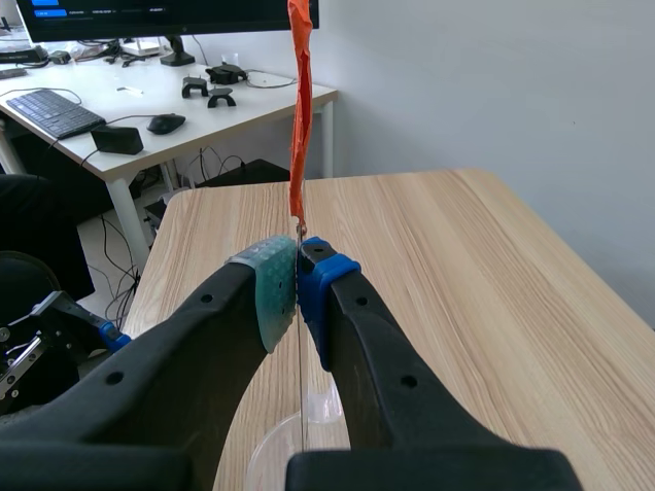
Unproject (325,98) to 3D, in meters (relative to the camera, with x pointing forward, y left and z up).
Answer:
(1.170, 0.004, 0.429)

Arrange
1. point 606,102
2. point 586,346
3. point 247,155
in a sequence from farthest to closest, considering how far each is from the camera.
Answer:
point 247,155 → point 606,102 → point 586,346

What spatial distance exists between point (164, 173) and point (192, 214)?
154.3 cm

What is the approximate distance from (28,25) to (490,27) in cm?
112.7

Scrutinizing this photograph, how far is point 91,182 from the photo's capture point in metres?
1.82

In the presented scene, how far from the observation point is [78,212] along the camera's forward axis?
182.5 cm

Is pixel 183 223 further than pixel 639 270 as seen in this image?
No

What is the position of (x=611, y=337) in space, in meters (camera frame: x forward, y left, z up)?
(0.437, -0.316, -0.102)

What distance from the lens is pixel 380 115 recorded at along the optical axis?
1.12 m

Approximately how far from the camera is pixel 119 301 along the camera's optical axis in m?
1.37

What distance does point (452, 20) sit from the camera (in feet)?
2.83

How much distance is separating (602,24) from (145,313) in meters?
0.87

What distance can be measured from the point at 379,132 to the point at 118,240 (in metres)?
1.19

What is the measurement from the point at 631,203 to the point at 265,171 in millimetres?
978

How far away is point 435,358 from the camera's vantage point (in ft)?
1.40

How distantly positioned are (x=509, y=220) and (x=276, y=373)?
1.422 ft

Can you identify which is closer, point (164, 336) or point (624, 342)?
point (164, 336)

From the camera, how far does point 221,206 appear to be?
68.1 centimetres

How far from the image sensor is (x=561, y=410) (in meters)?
0.37

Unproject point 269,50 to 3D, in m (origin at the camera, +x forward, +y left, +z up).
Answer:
(1.270, 0.184, 0.617)

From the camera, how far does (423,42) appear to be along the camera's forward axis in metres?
0.93

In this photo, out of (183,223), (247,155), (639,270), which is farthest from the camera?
(247,155)

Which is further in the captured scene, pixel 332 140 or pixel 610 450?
pixel 332 140
